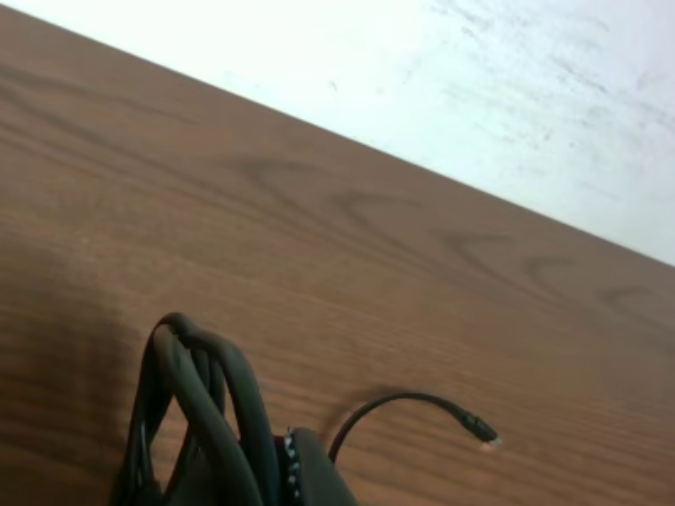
<question>Of the spot at pixel (x=418, y=137) and the spot at pixel (x=293, y=343), which one is farther from the camera? Answer in a sentence.</question>
<answer>The more distant is the spot at pixel (x=418, y=137).</answer>
<question>How far does the spot at pixel (x=477, y=283) lie from the point of view of this shot in cm? Tell me briefly.</question>
<answer>Roughly 48.1 centimetres.</answer>
<question>Is it the spot at pixel (x=618, y=168) or the spot at pixel (x=379, y=380) that's closer to the camera? Tell me briefly.</question>
<answer>the spot at pixel (x=379, y=380)</answer>
